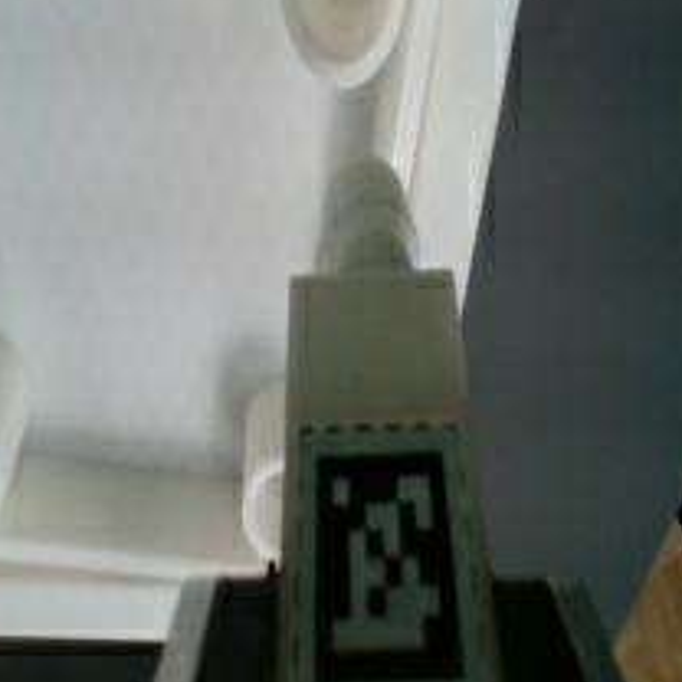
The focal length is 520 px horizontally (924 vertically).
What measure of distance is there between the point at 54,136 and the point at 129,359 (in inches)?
2.14

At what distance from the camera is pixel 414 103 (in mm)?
149

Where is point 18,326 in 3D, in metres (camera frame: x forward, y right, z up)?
(0.191, -0.118, 0.003)

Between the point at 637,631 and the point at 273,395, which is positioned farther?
the point at 637,631

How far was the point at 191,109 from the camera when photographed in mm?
168

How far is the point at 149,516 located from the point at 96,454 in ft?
0.087

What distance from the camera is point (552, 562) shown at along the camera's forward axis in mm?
272

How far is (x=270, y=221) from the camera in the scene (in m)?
0.184

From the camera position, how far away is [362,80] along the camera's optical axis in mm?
138

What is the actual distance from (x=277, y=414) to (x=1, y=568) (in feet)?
0.357

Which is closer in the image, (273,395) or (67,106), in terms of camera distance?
(67,106)

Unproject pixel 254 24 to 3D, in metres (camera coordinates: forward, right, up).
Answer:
(0.160, -0.027, 0.055)

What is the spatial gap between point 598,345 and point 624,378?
0.019 metres

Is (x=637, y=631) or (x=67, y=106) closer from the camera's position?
(x=67, y=106)

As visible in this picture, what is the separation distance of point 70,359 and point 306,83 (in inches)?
4.29

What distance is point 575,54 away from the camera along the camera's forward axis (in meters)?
0.172

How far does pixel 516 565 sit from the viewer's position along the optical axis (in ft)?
0.886

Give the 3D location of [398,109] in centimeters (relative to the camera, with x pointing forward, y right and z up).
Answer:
(15.2, 1.7, 3.8)

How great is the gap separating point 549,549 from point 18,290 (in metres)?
0.247

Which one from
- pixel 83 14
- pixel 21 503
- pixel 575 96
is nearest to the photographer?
pixel 83 14

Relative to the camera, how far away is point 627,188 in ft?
0.633

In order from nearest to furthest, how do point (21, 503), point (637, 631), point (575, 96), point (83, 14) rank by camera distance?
point (83, 14) → point (575, 96) → point (21, 503) → point (637, 631)

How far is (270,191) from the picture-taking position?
0.591ft
